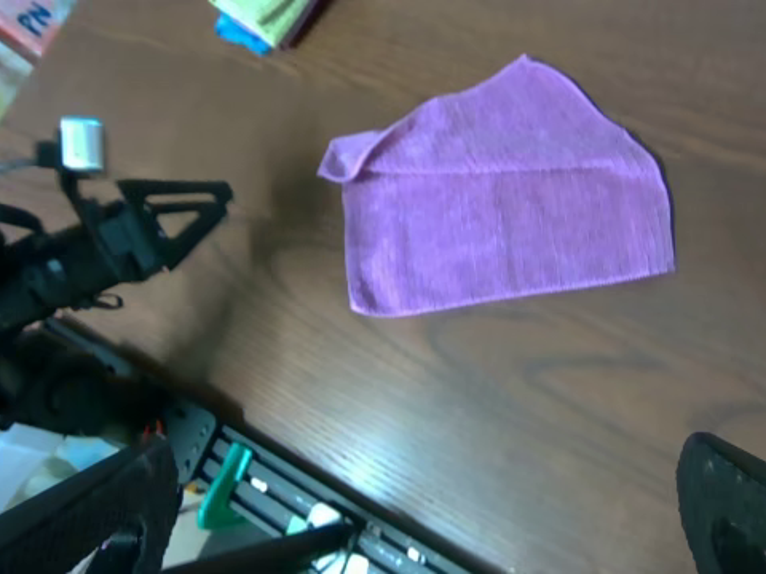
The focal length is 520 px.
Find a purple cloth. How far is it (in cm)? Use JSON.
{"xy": [508, 198], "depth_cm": 48.9}
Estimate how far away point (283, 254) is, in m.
0.557
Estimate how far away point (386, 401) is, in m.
0.473
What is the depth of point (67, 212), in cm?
68.8
